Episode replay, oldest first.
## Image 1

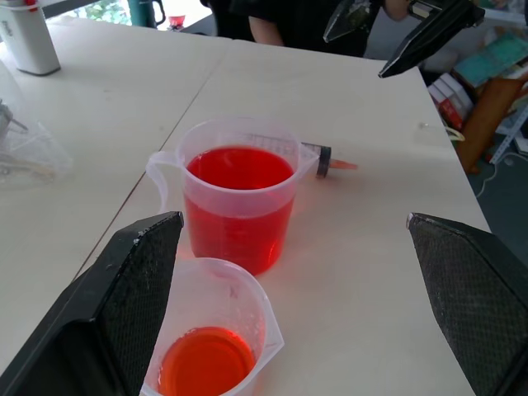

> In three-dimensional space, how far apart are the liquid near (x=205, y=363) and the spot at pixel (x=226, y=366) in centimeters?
about 1.4 centimetres
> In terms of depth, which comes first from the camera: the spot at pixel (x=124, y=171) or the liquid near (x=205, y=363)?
the liquid near (x=205, y=363)
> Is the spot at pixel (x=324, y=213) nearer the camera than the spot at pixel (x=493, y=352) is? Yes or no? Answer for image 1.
no
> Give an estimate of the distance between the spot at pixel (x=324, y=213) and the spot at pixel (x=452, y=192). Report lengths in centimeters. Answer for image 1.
about 17.2 centimetres
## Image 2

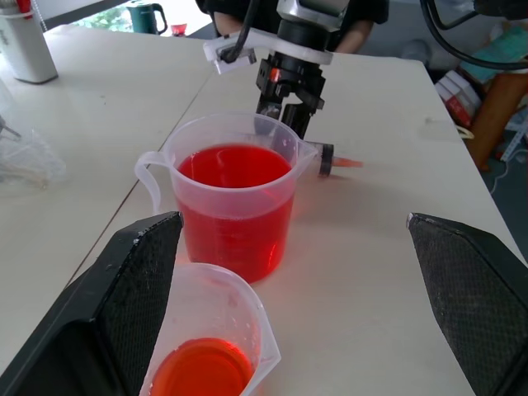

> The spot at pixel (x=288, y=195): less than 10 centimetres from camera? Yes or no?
no
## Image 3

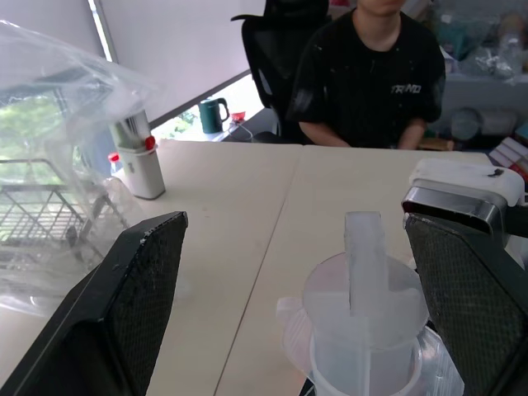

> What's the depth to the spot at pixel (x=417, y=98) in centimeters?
about 103.2 centimetres
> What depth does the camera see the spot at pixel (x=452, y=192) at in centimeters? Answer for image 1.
about 38.6 centimetres
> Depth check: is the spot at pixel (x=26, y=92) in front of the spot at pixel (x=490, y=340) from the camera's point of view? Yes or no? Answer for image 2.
no
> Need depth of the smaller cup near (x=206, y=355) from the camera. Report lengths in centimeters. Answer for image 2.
about 20.0 centimetres
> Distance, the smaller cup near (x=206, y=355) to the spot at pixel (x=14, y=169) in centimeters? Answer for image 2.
about 27.7 centimetres
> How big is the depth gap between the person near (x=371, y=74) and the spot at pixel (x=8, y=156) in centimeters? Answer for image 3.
about 66.9 centimetres
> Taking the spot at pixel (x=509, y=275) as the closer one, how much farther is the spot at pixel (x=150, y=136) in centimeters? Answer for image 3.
about 48.7 centimetres
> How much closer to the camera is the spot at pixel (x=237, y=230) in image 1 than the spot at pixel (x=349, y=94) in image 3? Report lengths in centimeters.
77.0 centimetres
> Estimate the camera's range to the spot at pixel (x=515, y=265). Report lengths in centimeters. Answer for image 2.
about 6.3 centimetres
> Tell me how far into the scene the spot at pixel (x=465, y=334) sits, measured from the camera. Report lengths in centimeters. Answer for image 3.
about 7.3 centimetres
